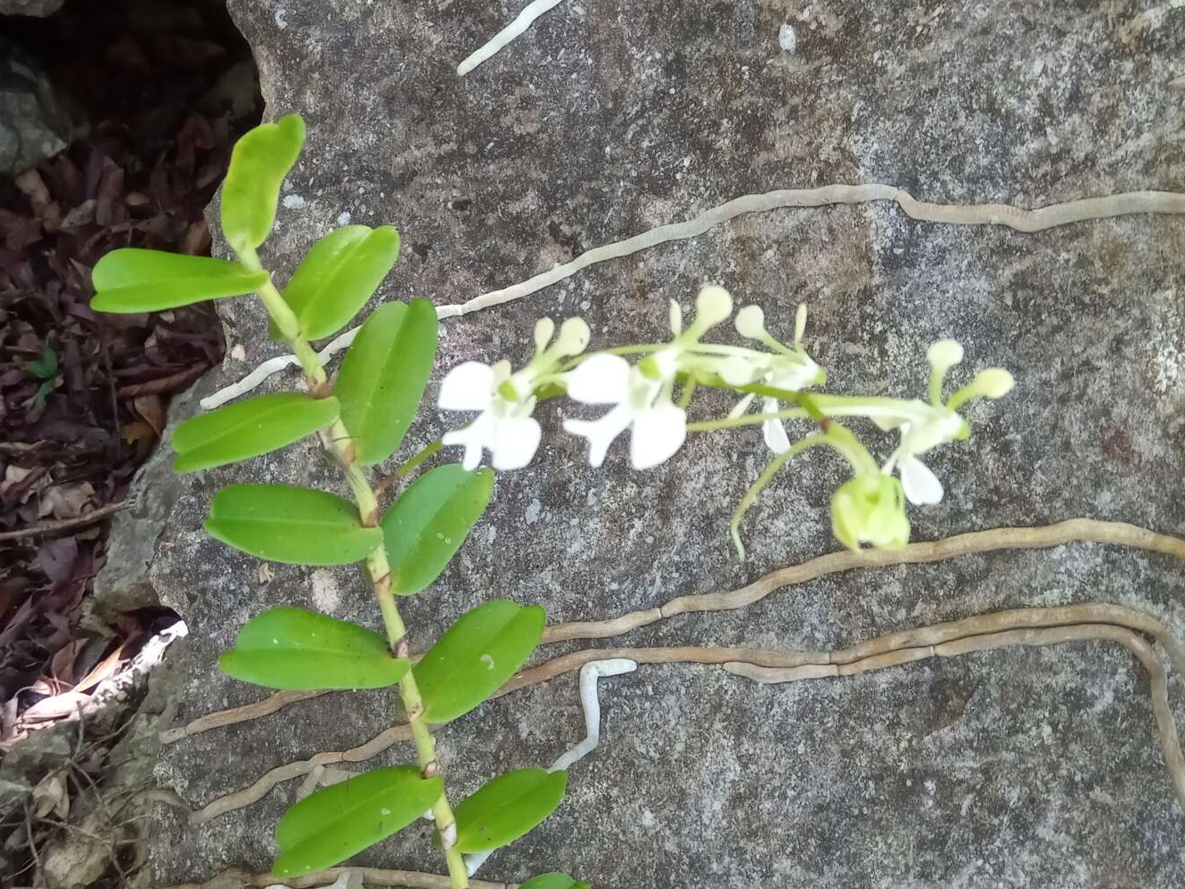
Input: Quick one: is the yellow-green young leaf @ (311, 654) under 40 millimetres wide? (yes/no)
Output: Yes
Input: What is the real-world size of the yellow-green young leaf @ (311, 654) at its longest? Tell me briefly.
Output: It measures roughly 35 millimetres.
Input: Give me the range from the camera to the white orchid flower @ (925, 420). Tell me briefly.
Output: The camera is 233 millimetres from the white orchid flower @ (925, 420).
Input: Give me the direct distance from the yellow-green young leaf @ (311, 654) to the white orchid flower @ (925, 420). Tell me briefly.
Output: Roughly 131 millimetres.
